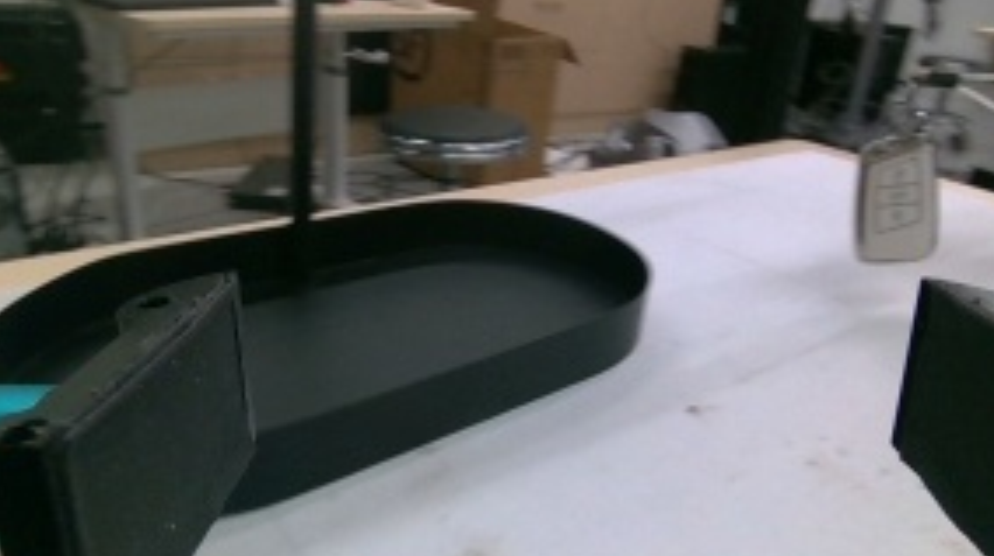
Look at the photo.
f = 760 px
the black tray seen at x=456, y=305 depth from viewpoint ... 0.388 m
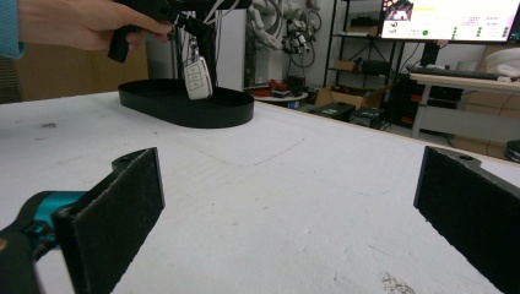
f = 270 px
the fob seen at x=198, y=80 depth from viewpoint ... 0.403 m
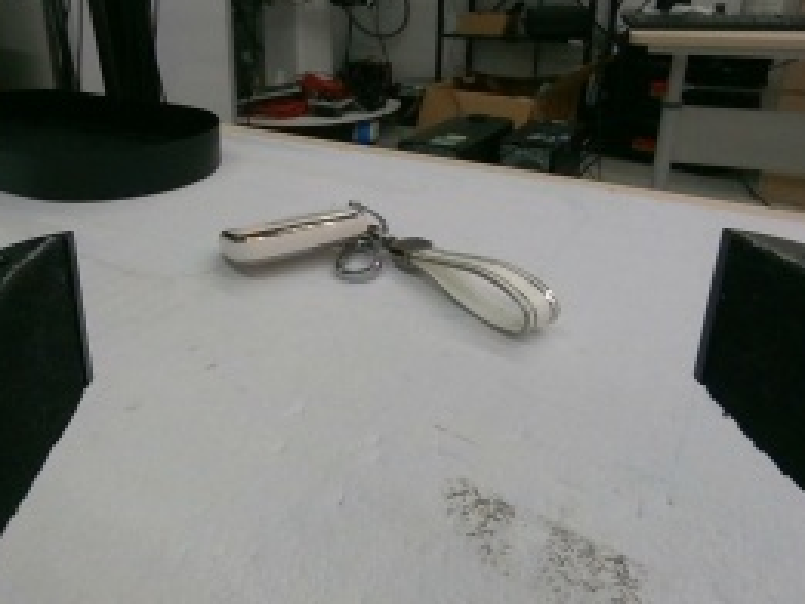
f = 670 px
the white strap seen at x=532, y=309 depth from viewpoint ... 0.246 m
